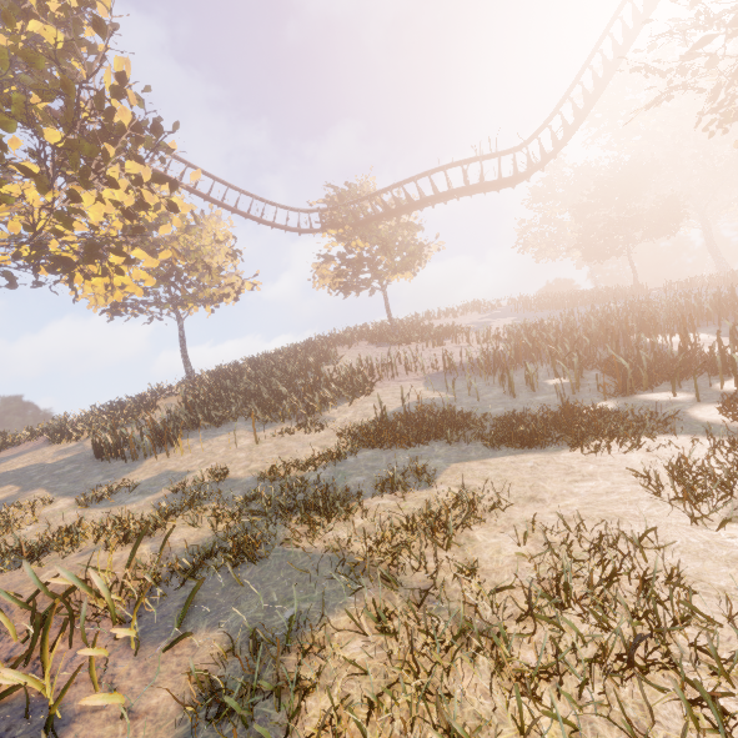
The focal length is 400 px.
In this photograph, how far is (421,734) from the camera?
2996 mm

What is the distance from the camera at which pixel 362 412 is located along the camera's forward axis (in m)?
14.2

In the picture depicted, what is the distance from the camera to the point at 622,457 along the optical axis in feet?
23.2

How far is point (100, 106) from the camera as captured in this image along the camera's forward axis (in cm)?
1112

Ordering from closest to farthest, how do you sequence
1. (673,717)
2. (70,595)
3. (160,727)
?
(673,717) → (160,727) → (70,595)

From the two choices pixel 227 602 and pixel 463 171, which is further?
pixel 463 171

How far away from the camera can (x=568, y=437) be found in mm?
7934

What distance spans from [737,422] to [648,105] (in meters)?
10.6

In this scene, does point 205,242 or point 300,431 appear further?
point 205,242

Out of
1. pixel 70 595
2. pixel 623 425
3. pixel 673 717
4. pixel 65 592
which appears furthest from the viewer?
pixel 623 425

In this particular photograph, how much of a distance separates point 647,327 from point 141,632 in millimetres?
18483

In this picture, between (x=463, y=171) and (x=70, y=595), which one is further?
(x=463, y=171)

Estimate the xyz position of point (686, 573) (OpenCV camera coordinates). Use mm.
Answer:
(3163, 2033, 4115)

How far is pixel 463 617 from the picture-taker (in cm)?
382

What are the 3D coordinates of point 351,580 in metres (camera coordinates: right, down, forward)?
(-0.22, 2.53, 4.90)

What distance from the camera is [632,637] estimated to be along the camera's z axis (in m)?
3.39

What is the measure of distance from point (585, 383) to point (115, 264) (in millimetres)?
17536

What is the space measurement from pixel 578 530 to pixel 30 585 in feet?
27.1

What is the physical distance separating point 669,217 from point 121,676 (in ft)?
144

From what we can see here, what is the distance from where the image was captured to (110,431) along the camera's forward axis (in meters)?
15.6

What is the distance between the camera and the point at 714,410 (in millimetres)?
8291

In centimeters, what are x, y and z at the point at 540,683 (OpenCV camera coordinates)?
(133, 245, 323)

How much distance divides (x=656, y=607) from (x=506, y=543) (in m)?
1.90
